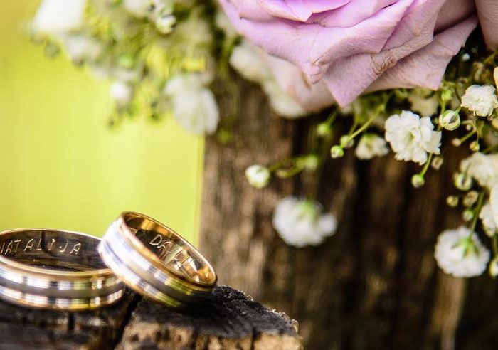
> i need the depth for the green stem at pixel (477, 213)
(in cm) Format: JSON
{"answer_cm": 20.7}
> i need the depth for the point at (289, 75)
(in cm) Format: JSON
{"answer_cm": 21.0}
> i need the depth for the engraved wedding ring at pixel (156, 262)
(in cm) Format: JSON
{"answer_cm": 17.9}
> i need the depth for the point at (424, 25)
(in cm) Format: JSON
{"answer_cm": 18.0}
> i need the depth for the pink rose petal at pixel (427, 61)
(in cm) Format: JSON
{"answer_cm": 18.8}
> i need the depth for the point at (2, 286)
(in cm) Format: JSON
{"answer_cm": 17.8}
